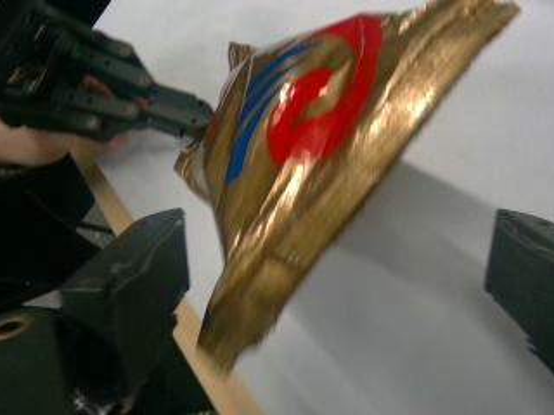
Work out how far the spot at (530, 251) is from the camera's viewpoint. Measure in m. approximately 0.074 meters
Measure how far the spot at (196, 322) and the spot at (534, 180) are from each other. Measure in m. approximately 0.171 meters
For the log: distance between the spot at (407, 180) and the spot at (123, 56)? Measure in m. approximately 0.189 meters
need distance the spot at (530, 251) to the spot at (158, 127)
Measure in m. approximately 0.211 meters
Find the depth of the spot at (534, 180). Measure in m. approximately 0.128 meters
Which one's nearer, the spot at (371, 220) or the spot at (158, 127)? the spot at (371, 220)
